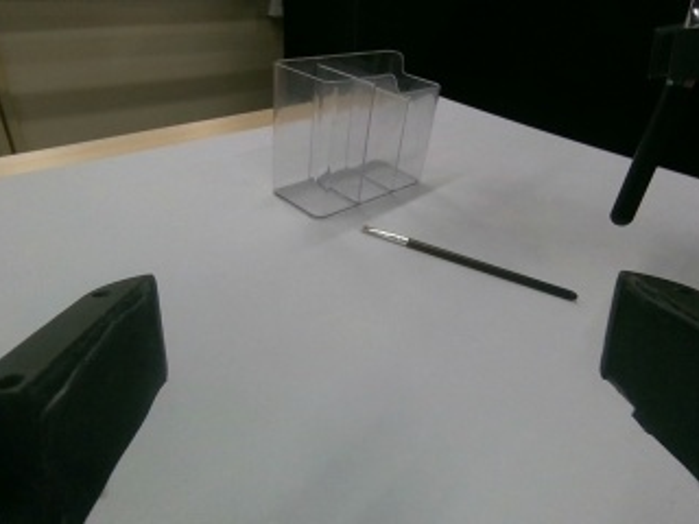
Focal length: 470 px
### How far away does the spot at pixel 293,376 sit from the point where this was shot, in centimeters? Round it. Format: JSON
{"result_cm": 22}

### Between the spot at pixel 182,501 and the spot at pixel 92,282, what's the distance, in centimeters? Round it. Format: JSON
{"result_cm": 14}

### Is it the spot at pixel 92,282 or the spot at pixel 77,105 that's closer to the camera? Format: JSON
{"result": "spot at pixel 92,282"}

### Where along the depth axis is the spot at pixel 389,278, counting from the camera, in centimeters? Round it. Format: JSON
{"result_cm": 29}

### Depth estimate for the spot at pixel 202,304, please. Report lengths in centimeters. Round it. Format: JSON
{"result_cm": 25}

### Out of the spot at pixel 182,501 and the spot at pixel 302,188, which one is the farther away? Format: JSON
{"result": "spot at pixel 302,188"}

